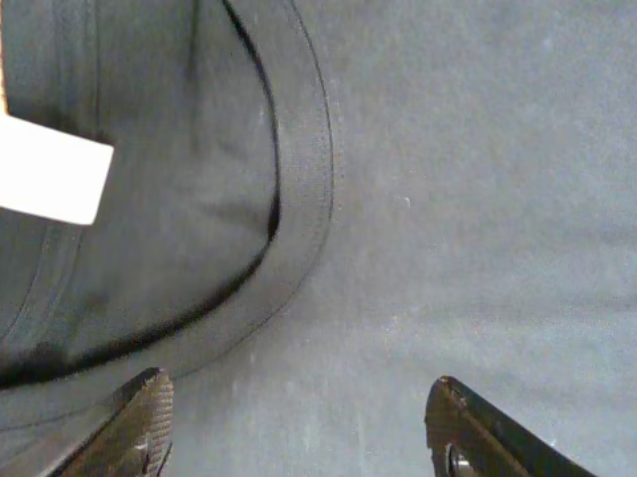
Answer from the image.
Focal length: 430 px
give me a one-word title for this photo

shirt

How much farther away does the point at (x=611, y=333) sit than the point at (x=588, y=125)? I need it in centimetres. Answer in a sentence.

It's 3.5 cm farther away.

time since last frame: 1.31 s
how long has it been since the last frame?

it's been 1.31 s since the last frame.

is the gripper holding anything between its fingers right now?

no, it's empty

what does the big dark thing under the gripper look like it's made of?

soft woven or knit fabric

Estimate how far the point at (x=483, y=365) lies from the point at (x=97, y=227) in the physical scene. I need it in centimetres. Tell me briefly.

Roughly 18.0 cm in a straight line.

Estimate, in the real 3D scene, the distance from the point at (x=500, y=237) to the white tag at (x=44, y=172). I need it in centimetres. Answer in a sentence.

They're about 18.2 cm apart.

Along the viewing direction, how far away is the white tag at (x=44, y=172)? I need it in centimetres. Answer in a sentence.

The white tag at (x=44, y=172) sits about 14.8 cm away.

